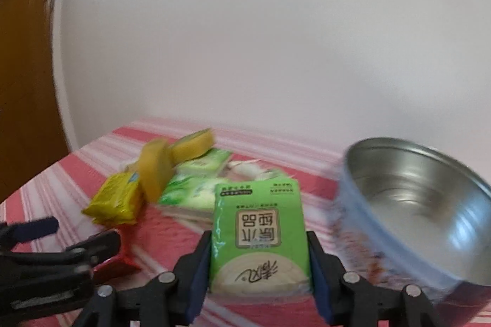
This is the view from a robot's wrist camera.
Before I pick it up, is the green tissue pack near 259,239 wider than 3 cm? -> yes
